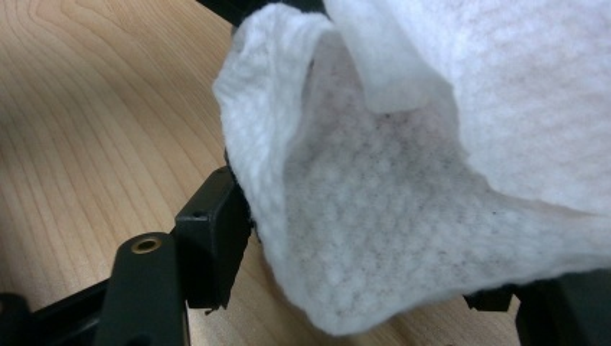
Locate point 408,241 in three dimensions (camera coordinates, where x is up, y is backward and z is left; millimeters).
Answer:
(-13, -60, -20)

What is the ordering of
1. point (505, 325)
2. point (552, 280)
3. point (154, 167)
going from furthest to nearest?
point (154, 167) → point (505, 325) → point (552, 280)

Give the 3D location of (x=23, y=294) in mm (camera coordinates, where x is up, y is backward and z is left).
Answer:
(-43, -109, 98)

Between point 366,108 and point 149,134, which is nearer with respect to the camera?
point 366,108

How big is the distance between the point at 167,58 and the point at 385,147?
161mm

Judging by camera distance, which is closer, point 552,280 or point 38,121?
point 552,280

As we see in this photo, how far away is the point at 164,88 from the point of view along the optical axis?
164 mm

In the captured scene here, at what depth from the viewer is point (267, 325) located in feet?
0.33

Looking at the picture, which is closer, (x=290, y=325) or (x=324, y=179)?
(x=324, y=179)

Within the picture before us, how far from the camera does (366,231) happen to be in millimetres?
61

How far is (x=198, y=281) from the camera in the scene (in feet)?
0.23

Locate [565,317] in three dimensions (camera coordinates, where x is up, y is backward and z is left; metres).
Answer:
(-0.023, -0.048, -0.041)

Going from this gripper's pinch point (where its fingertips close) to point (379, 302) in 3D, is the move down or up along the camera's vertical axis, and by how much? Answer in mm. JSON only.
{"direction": "down", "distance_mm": 18}

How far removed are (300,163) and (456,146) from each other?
31mm

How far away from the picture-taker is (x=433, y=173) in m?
0.06

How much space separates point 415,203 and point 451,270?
0.01 meters

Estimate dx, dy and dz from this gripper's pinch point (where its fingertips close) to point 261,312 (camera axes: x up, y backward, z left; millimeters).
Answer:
(-40, 8, 23)

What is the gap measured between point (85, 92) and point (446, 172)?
18.1 centimetres

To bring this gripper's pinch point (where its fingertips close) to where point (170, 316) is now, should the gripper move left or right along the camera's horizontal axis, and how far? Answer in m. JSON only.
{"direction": "left", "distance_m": 0.030}

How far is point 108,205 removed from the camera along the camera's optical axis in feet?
0.42

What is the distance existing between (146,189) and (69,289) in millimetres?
43

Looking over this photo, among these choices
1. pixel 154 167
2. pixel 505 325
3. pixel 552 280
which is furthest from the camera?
pixel 154 167

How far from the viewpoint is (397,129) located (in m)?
0.06

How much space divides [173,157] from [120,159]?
0.080ft

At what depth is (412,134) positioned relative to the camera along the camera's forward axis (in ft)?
0.21

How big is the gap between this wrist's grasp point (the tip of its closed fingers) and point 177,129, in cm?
8.3

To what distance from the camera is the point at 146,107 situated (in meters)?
0.16
